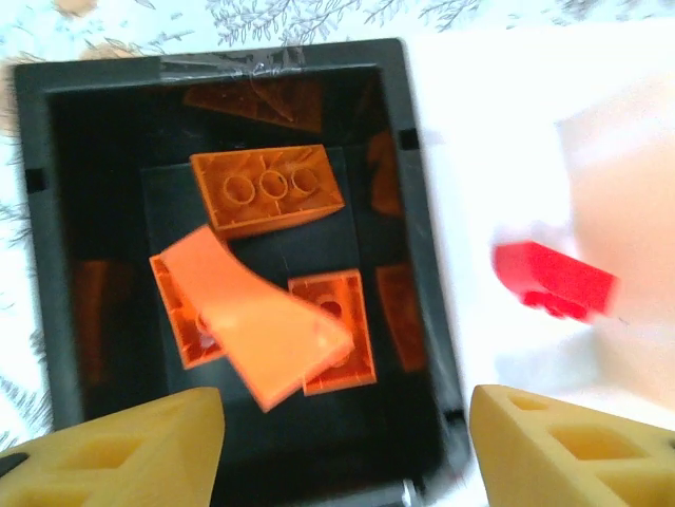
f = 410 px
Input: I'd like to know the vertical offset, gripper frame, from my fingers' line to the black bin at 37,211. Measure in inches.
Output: Up 1.3 inches
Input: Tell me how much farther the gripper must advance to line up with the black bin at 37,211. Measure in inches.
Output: ~1.6 inches
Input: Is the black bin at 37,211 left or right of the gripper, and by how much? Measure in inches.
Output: Left 3.5 inches
